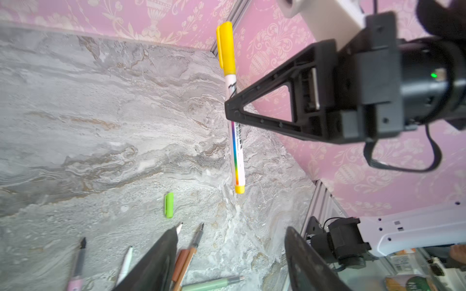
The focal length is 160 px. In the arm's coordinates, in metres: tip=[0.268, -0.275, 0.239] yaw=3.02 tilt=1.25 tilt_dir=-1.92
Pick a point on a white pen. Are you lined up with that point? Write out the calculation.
White pen: pixel (127, 262)
Spot straight below the gripper: (142, 273)
Gap right in the picture ≈ -0.025 m
Gap up in the picture ≈ 0.011 m
Picture right, in the arm's axes = (cos(yaw), sin(yaw)) = (cos(3.02), sin(3.02)) = (-0.993, 0.121)
Picture up, in the arm's axes = (-sin(yaw), cos(yaw)) = (-0.121, -0.993)
Move = gap right × picture right + gap up × picture up = -0.025 × (-0.993, 0.121) + 0.011 × (-0.121, -0.993) = (0.023, -0.014) m
New position = tip + move = (0.268, -0.275) + (0.023, -0.014) = (0.291, -0.289) m
Length of the move = √(0.023² + (-0.014)²) = 0.027 m
Lined up (within 0.02 m)? 0.027 ≥ 0.02, so no
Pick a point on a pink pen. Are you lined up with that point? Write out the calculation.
Pink pen: pixel (76, 279)
Spot straight below the gripper: (142, 273)
Gap right in the picture ≈ -0.073 m
Gap up in the picture ≈ -0.008 m
Picture right, in the arm's axes = (cos(yaw), sin(yaw)) = (cos(3.02), sin(3.02)) = (-0.993, 0.121)
Picture up, in the arm's axes = (-sin(yaw), cos(yaw)) = (-0.121, -0.993)
Move = gap right × picture right + gap up × picture up = -0.073 × (-0.993, 0.121) + (-0.008) × (-0.121, -0.993) = (0.073, -0.001) m
New position = tip + move = (0.268, -0.275) + (0.073, -0.001) = (0.341, -0.276) m
Length of the move = √(0.073² + (-0.001)²) = 0.073 m
Lined up (within 0.02 m)? 0.073 ≥ 0.02, so no
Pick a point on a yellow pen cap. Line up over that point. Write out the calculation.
Yellow pen cap: pixel (227, 50)
Spot straight below the gripper: (142, 273)
Gap right in the picture ≈ -0.027 m (measured in the arm's xy plane; from this camera angle, the point appears right of the landing spot)
Gap up in the picture ≈ 0.126 m
Picture right, in the arm's axes = (cos(yaw), sin(yaw)) = (cos(3.02), sin(3.02)) = (-0.993, 0.121)
Picture up, in the arm's axes = (-sin(yaw), cos(yaw)) = (-0.121, -0.993)
Move = gap right × picture right + gap up × picture up = -0.027 × (-0.993, 0.121) + 0.126 × (-0.121, -0.993) = (0.012, -0.128) m
New position = tip + move = (0.268, -0.275) + (0.012, -0.128) = (0.280, -0.403) m
Length of the move = √(0.012² + (-0.128)²) = 0.129 m
Lined up before the move (within 0.02 m)? 0.129 ≥ 0.02, so no
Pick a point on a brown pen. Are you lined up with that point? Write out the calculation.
Brown pen: pixel (193, 250)
Spot straight below the gripper: (142, 273)
Gap right in the picture ≈ 0.069 m
Gap up in the picture ≈ 0.032 m
Picture right, in the arm's axes = (cos(yaw), sin(yaw)) = (cos(3.02), sin(3.02)) = (-0.993, 0.121)
Picture up, in the arm's axes = (-sin(yaw), cos(yaw)) = (-0.121, -0.993)
Move = gap right × picture right + gap up × picture up = 0.069 × (-0.993, 0.121) + 0.032 × (-0.121, -0.993) = (-0.072, -0.023) m
New position = tip + move = (0.268, -0.275) + (-0.072, -0.023) = (0.196, -0.298) m
Length of the move = √((-0.072)² + (-0.023)²) = 0.076 m
Lined up (within 0.02 m)? 0.076 ≥ 0.02, so no
